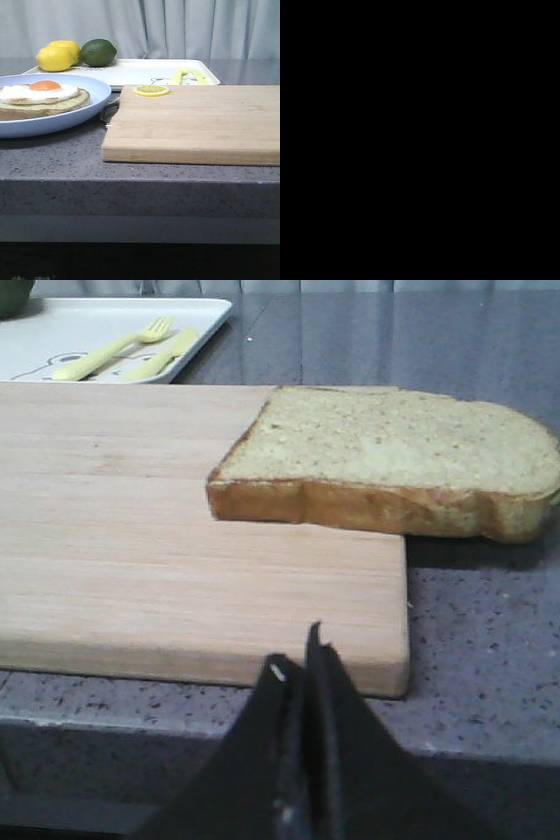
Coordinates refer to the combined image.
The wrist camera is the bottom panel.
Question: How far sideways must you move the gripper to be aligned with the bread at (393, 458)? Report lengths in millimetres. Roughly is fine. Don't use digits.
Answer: thirty-nine millimetres to the right

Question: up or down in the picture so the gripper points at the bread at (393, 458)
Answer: up

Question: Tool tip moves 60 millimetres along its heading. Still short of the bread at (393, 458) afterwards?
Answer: yes

